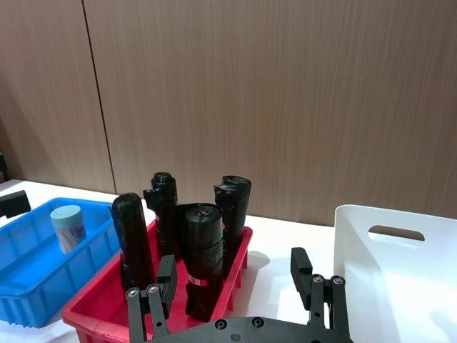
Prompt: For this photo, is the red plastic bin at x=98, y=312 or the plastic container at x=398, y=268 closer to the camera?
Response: Between the red plastic bin at x=98, y=312 and the plastic container at x=398, y=268, the one closer to the camera is the red plastic bin.

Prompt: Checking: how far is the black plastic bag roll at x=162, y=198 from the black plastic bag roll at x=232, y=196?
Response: Measured in 3D, the distance from the black plastic bag roll at x=162, y=198 to the black plastic bag roll at x=232, y=196 is 11.5 centimetres.

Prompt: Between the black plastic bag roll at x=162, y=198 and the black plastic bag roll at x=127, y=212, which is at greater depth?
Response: Looking at the black plastic bag roll at x=162, y=198 and the black plastic bag roll at x=127, y=212, the one further back is the black plastic bag roll at x=162, y=198.

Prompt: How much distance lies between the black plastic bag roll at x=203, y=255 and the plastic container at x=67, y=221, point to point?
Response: The plastic container at x=67, y=221 lies at a distance from the black plastic bag roll at x=203, y=255 of about 29.3 centimetres.

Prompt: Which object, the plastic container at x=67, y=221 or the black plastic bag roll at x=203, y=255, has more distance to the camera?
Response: Of the plastic container at x=67, y=221 and the black plastic bag roll at x=203, y=255, the camera is farther from the plastic container.

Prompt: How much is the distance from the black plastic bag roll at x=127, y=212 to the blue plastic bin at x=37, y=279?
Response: The segment joining the black plastic bag roll at x=127, y=212 and the blue plastic bin at x=37, y=279 has a length of 14.8 centimetres.

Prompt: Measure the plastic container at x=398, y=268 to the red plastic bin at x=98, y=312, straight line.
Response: distance from the plastic container at x=398, y=268 to the red plastic bin at x=98, y=312 is roughly 45.4 centimetres

